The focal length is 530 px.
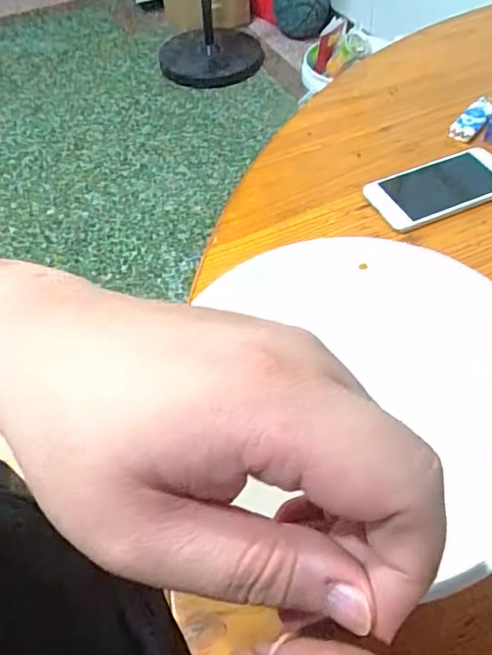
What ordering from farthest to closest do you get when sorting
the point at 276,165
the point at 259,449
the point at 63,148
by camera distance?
the point at 63,148 → the point at 276,165 → the point at 259,449

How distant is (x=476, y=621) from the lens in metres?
0.274

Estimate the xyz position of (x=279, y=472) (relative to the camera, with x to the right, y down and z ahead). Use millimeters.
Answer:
(8, 33, 119)

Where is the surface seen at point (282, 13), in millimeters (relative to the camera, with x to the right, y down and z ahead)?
(147, -1252, 2118)

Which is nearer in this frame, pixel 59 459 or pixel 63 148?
pixel 59 459

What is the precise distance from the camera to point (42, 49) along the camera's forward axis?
240.0cm

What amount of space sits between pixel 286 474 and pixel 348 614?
0.044 m

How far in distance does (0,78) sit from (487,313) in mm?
2465

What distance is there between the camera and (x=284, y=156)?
52.3 cm

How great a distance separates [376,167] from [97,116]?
5.659 ft

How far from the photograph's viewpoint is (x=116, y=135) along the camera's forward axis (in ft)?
6.285

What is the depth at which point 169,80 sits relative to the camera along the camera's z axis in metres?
2.050

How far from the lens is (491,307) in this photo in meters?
0.222

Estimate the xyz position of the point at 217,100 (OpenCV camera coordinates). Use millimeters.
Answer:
(-104, -836, 1961)

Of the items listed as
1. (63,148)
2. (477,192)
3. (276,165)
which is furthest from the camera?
(63,148)

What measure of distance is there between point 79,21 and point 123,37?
0.190 meters

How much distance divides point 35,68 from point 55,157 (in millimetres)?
584

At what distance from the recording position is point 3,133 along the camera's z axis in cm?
194.9

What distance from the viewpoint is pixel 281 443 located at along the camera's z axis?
116mm

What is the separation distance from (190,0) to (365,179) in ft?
7.183

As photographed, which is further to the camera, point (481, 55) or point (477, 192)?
point (481, 55)

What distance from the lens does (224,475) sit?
0.121 m
